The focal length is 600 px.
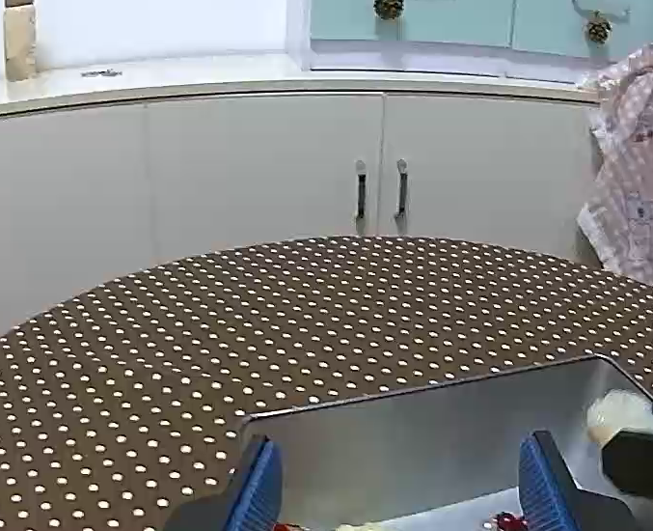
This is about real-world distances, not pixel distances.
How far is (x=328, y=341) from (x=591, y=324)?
16.8 centimetres

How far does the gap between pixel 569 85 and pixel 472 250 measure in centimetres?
68.7

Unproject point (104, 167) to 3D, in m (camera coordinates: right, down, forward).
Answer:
(-0.351, -0.155, 0.888)

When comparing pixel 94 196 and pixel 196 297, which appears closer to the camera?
pixel 196 297

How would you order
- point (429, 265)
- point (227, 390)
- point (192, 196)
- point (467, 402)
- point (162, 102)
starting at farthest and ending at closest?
point (192, 196) → point (162, 102) → point (429, 265) → point (227, 390) → point (467, 402)

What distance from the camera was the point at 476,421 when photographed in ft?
0.669

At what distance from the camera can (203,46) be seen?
125.8 centimetres

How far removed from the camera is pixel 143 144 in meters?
0.885

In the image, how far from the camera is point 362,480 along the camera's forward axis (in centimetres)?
20.2

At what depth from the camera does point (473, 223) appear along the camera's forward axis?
102.5 cm

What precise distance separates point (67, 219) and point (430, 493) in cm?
85.2

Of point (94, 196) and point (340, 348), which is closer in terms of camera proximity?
point (340, 348)

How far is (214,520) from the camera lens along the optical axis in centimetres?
9.0

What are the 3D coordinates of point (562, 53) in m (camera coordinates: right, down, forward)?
(0.435, -0.408, 1.015)

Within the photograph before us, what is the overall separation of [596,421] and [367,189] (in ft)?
2.763

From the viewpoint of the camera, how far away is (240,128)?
901 millimetres

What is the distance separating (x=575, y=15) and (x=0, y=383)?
3.554ft

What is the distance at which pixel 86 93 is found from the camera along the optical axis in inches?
33.27

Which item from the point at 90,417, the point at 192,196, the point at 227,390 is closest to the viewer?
the point at 90,417

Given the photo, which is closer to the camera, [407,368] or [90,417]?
[90,417]

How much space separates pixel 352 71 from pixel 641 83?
515mm

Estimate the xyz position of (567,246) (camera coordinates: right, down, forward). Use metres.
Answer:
(0.458, -0.040, 1.075)

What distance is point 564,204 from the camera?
1.037 m
